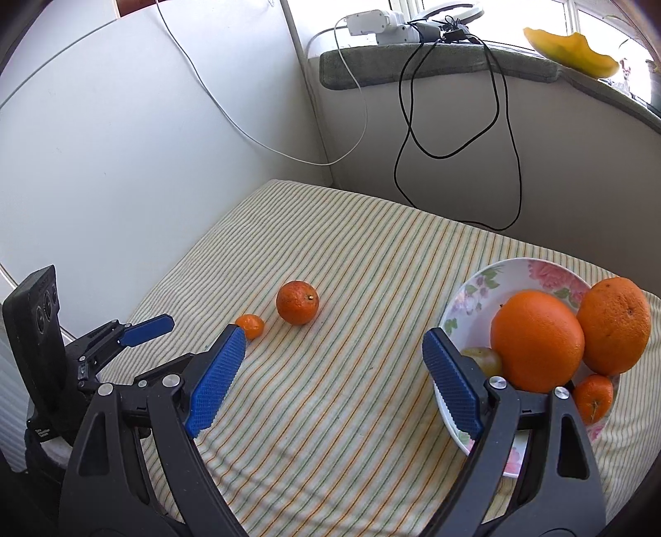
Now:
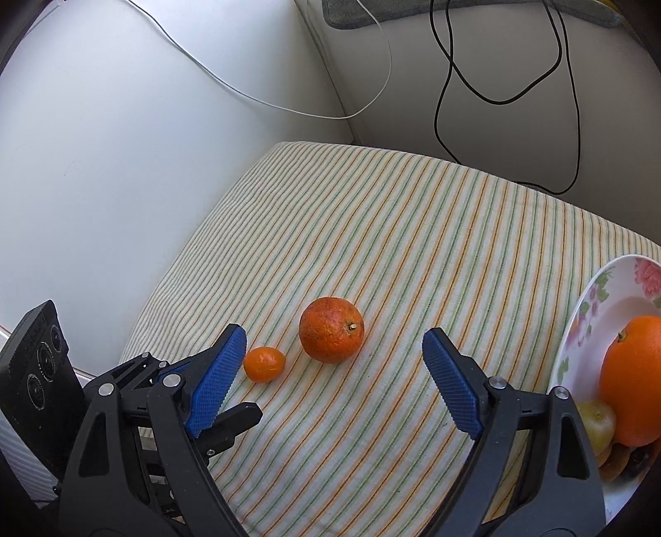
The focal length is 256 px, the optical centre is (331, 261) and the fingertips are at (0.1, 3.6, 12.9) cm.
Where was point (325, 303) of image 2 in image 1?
[295, 281]
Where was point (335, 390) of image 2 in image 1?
[297, 344]
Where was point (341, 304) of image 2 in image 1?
[305, 285]
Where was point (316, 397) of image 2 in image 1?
[283, 349]
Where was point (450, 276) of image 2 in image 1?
[380, 274]
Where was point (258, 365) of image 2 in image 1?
[245, 324]
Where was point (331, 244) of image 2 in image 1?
[304, 252]
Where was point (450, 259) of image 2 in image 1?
[381, 264]
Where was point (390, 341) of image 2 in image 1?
[336, 313]
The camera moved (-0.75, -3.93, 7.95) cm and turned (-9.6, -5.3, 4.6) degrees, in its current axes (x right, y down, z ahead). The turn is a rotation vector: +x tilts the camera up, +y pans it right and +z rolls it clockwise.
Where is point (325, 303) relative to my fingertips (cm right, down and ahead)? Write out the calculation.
In image 1: (295, 281)
Lens distortion: small
Without the rotation = (295, 281) rotated by (9.6, 5.3, -4.6) degrees = (319, 240)
Disparity in y = 240 - 303 = -63 px
Pixels from centre = 240 - 261 = -21 px
Depth = (focal length * move down - pixels from centre * move ahead) / disparity = (256 * (-3.93) - (-21) * 7.95) / (-63) = (-1006.08 - (-166.95)) / (-63) = -839.13 / (-63) = 13.3 cm
Right of the camera = (x - centre x) * depth / focal length = (325 - 331) * 13.3 / 256 = -0.3 cm
Down from the camera = (y - centre y) * depth / focal length = (303 - 261) * 13.3 / 256 = 2.2 cm
From the fingertips = (right, down, depth) - fingertips = (-0.3, 2.2, 13.3) - (0.1, 3.6, 12.9) = (-0.4, -1.4, 0.4) cm
Between the fingers? maybe
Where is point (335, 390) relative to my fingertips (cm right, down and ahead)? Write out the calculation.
In image 1: (297, 344)
Lens distortion: too large to triangulate
Depth by eye: about 13.4 cm
Right of the camera: about 0.2 cm
Down from the camera: about 7.5 cm
From the fingertips = (right, down, depth) - fingertips = (0.2, 7.5, 13.4) - (0.1, 3.6, 12.9) = (0.1, 3.9, 0.5) cm
Between the fingers? no
